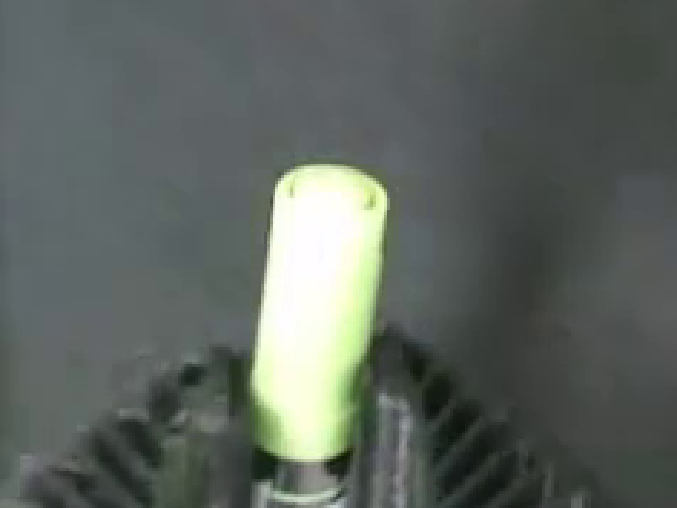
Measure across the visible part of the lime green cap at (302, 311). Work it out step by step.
True size ≈ 1.0 cm
Endpoints: (262, 306), (370, 320)
Size in the image = √((370 - 262)² + (320 - 306)²) = 109 px
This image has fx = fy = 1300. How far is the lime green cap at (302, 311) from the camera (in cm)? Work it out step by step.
Depth = focal length × true size / size in the image = 1300 × 1.0 / 109 = 11.9 cm
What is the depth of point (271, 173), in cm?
15.3
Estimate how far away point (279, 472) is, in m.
0.125
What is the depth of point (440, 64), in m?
0.145
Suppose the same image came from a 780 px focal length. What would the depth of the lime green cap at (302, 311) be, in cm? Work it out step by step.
Depth = focal length × true size / size in the image = 780 × 1.0 / 109 = 7.2 cm
